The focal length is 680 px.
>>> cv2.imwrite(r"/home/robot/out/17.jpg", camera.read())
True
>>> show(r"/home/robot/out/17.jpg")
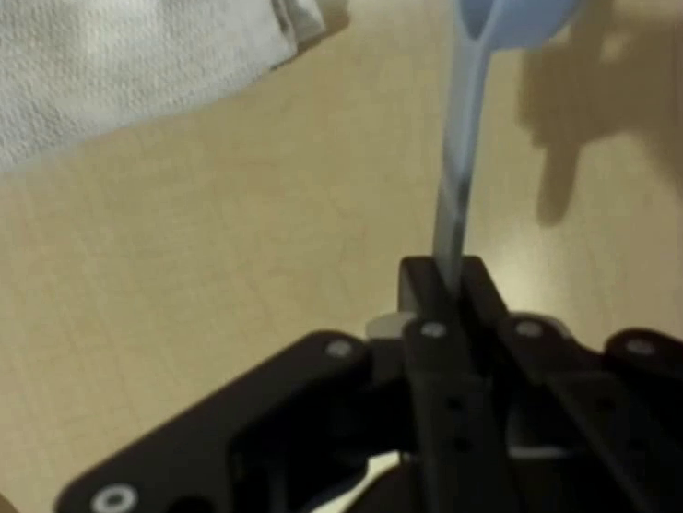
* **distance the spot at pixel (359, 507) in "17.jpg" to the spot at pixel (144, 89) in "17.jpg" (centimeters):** 18.6
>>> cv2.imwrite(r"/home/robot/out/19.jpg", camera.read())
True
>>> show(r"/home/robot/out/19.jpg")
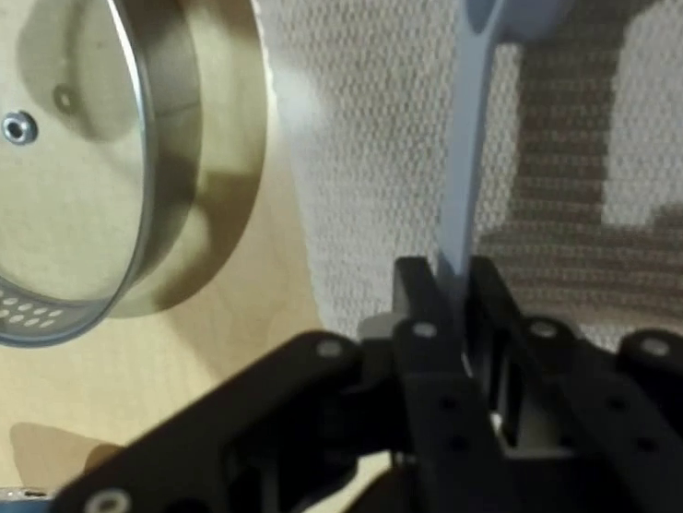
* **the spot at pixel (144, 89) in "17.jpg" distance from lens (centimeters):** 23.4
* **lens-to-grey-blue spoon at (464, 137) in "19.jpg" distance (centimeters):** 14.6
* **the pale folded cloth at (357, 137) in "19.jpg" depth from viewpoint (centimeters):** 18.7
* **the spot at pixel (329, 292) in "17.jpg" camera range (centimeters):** 29.4
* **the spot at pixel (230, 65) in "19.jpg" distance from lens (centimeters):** 21.0
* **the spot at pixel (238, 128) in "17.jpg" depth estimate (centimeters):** 25.7
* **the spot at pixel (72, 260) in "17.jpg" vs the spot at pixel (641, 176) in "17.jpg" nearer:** spot at pixel (72, 260) in "17.jpg"
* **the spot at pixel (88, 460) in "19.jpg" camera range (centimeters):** 33.6
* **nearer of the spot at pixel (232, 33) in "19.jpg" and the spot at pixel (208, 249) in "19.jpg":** spot at pixel (232, 33) in "19.jpg"
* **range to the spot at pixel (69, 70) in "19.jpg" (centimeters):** 23.8
